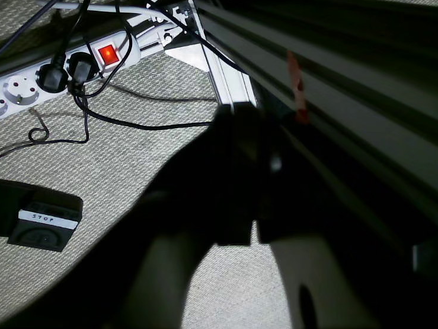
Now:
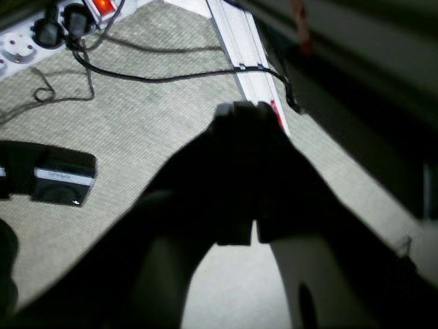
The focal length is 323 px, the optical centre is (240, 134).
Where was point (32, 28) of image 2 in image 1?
[37, 72]
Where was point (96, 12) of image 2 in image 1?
[101, 61]
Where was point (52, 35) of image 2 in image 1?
[56, 80]
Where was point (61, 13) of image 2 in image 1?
[68, 61]
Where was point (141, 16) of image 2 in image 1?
[141, 66]
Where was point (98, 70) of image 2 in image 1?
[94, 114]
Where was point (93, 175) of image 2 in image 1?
[77, 218]
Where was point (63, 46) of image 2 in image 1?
[65, 90]
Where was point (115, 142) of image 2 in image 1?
[103, 185]
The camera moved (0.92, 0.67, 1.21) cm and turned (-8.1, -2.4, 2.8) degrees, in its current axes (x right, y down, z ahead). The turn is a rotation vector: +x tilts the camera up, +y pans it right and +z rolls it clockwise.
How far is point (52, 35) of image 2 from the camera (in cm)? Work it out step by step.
Same point in image 1: (56, 80)
Lens distortion: small
Without the rotation = (56, 80) rotated by (8.1, 2.4, -2.8) degrees = (64, 42)
Parallax in x = 64 − 52 = 12 px
Pixels from centre = 64 − 240 = -176 px
Depth = (focal length × move right − pixels from centre × move ahead) / parallax = (323 × 0.92 − (-176) × 1.21) / 12 = (297.16 − (-212.96)) / 12 = 510.12 / 12 = 42.5 cm
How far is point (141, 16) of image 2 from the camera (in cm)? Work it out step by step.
Same point in image 1: (141, 66)
Lens distortion: small
Without the rotation = (141, 66) rotated by (8.1, 2.4, -2.8) degrees = (148, 23)
Parallax in x = 148 − 141 = 7 px, too small to triangulate
Depth by eye ≈ 55.3 cm
